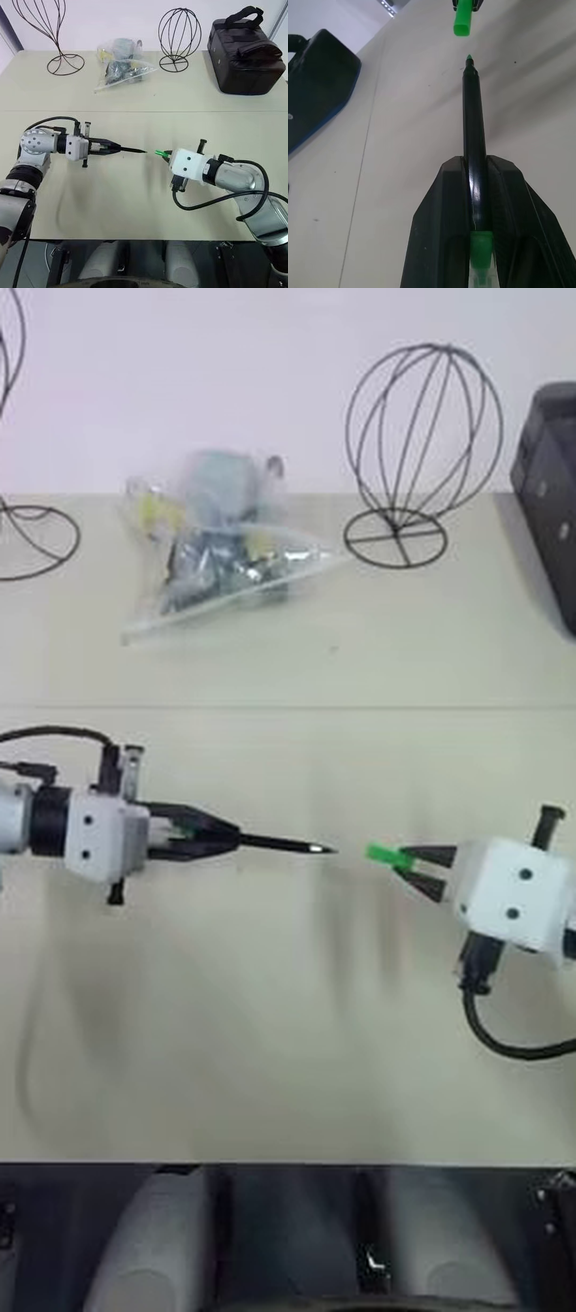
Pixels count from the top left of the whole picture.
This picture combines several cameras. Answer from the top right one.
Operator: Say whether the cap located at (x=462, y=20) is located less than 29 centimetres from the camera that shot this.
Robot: yep
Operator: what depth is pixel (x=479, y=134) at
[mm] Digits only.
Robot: 98
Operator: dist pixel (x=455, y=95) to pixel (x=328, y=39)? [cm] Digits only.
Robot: 43.6
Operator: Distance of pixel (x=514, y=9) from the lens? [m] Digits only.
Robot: 0.248
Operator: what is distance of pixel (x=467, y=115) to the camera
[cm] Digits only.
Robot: 10.6
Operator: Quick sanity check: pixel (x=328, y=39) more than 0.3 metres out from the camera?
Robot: yep
